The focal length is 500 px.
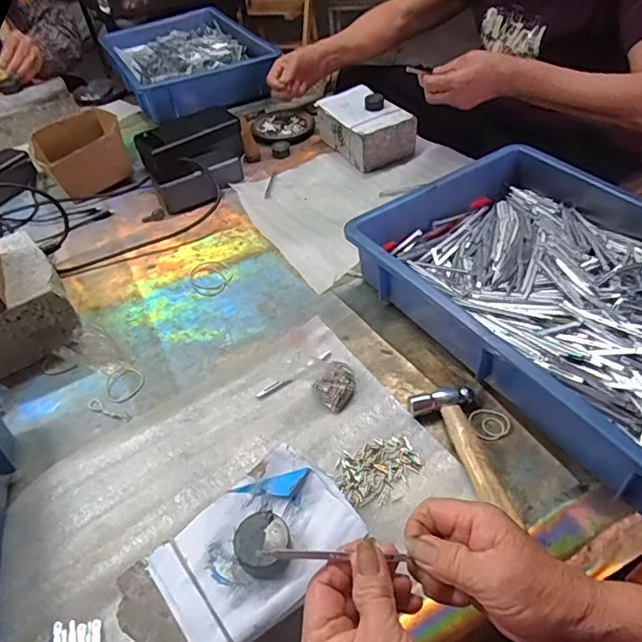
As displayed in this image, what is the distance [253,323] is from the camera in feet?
1.883

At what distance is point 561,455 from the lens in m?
0.433

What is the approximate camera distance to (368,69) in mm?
1001

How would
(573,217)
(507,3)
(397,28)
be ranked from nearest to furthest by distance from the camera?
(573,217) < (507,3) < (397,28)

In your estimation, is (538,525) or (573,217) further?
(573,217)

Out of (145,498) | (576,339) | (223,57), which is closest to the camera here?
(145,498)

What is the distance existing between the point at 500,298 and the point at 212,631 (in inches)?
15.45

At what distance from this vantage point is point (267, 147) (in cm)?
83.6

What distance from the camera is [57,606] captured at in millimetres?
370

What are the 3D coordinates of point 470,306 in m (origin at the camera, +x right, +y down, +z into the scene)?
(0.152, -0.014, 0.512)

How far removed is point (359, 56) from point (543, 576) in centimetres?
91.0

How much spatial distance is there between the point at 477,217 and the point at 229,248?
1.064 ft

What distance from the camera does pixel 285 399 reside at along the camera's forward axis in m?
0.495

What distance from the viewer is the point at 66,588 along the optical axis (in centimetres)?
37.8

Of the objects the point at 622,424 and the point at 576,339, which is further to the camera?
the point at 576,339

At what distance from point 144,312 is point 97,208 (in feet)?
0.829

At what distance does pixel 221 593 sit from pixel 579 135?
0.891m

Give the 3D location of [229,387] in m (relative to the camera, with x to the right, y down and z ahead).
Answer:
(-0.093, 0.067, 0.508)

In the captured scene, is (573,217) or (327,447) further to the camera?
(573,217)

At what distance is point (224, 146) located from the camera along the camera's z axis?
76.3 centimetres

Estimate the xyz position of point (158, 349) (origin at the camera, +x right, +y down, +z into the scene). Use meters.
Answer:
(-0.179, 0.032, 0.554)

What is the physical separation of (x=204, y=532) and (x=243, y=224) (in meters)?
0.443

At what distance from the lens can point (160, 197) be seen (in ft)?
2.404
